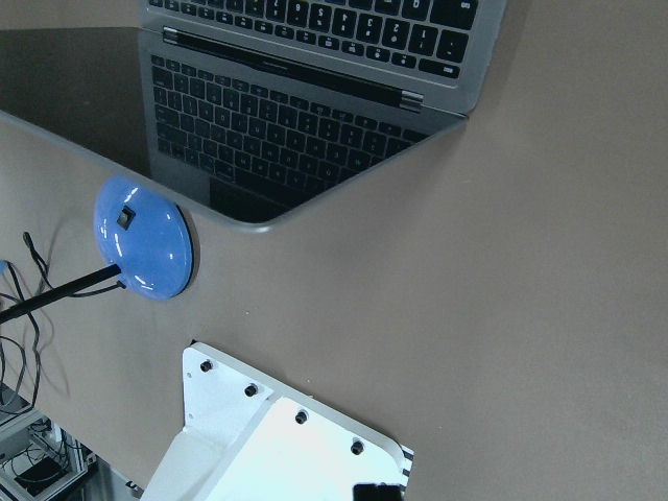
Check which of the surface at (55,150) and the surface at (630,314) is farther from the camera. Use a full sentence. Answer: In this photo, of the surface at (55,150) and the surface at (630,314), the more distant one is the surface at (55,150).
How far off is the surface at (299,363) from whoever took this picture, in cm? A rough figure will do. Use a full sentence. Answer: From the lens, the surface at (299,363) is about 46 centimeters away.
What depth would a depth sensor at the camera report for the surface at (207,17), in cm? A rough figure will do. Tell me briefly. Answer: The scene depth at the surface at (207,17) is 37 centimeters.
Estimate depth: the surface at (473,325). (Unit: cm) A rough figure will do. Use a full sentence. Answer: The camera is separated from the surface at (473,325) by 35 centimeters.
I need to know: is the surface at (469,308) nearer the camera than the surface at (630,361) is? Answer: Nope
Could you work out the distance between the surface at (630,361) and the surface at (630,314), in cm? A rough figure will do. Use a full sentence. Answer: In the real scene, the surface at (630,361) and the surface at (630,314) are separated by 3 centimeters, point to point.
